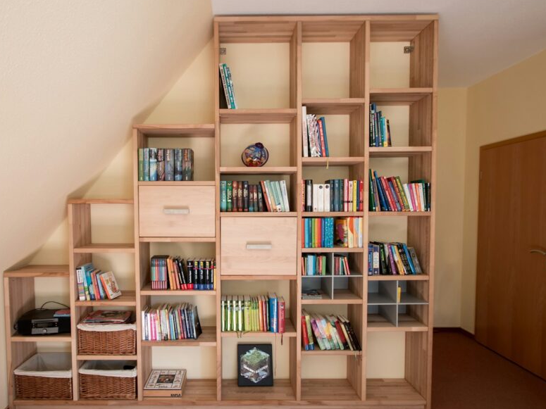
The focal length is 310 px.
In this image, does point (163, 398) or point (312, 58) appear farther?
point (312, 58)

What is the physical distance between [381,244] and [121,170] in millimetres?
1984

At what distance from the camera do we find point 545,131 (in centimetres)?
280

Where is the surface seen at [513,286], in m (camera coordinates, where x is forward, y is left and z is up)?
(3.00, -2.13, -0.74)

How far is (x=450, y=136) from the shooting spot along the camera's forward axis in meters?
3.56

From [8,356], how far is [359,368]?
2.46m

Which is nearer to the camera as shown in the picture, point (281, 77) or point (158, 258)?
point (158, 258)

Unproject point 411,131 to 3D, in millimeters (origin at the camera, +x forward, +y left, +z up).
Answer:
(2470, -1013, 535)

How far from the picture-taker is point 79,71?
51.4 inches

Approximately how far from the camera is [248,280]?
233 cm

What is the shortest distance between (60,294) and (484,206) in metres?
3.96

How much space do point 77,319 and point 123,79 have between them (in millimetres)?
1623

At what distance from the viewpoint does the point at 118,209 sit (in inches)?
88.4

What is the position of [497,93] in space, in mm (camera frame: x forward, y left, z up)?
(3232, -2076, 1038)

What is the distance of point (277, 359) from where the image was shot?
2367mm

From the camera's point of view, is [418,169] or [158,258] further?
[418,169]

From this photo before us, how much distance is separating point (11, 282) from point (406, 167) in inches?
119

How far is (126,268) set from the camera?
7.40 ft

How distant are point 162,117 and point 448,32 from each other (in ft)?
7.11

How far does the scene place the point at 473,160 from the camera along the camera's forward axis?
3.48m

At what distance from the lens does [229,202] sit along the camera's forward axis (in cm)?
208
